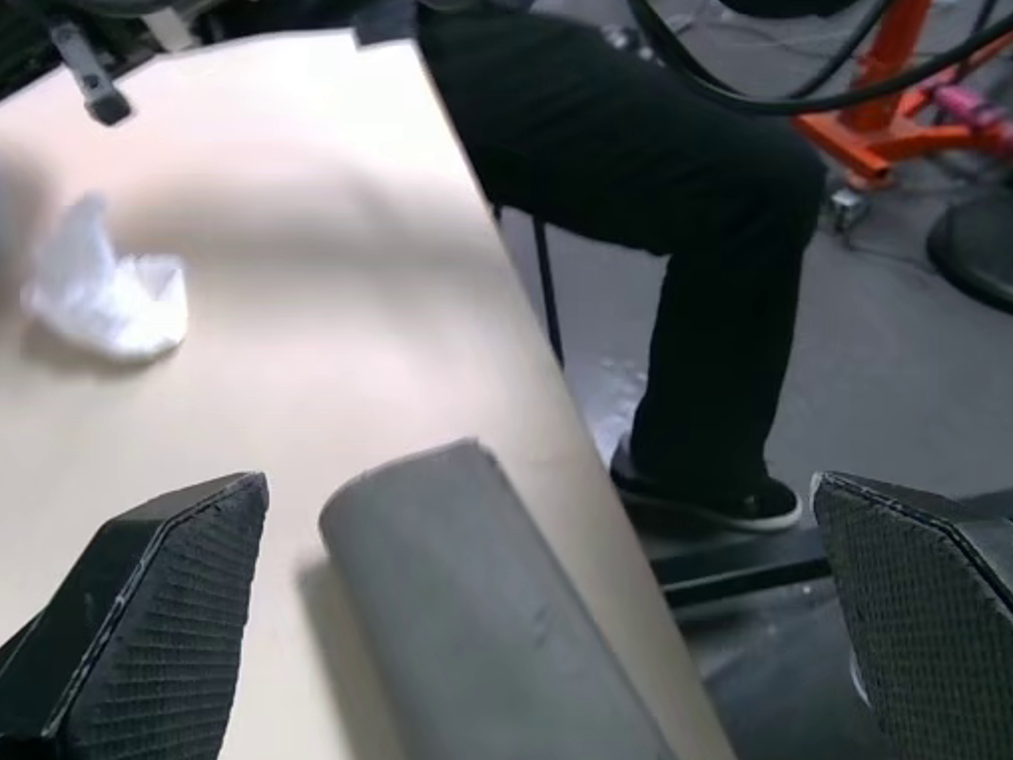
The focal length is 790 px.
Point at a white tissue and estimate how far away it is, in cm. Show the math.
Position in the image: (114, 304)
Edge pixels: (47, 242), (181, 342)
Apparent size = √((181 - 47)² + (342 - 242)²) = 167 px
Real size ≈ 7.0 cm
Depth = focal length × real size / apparent size = 790 × 7.0 / 167 = 33.1 cm
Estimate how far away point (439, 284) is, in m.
0.358
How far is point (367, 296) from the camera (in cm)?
35.3
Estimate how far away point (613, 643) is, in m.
0.229
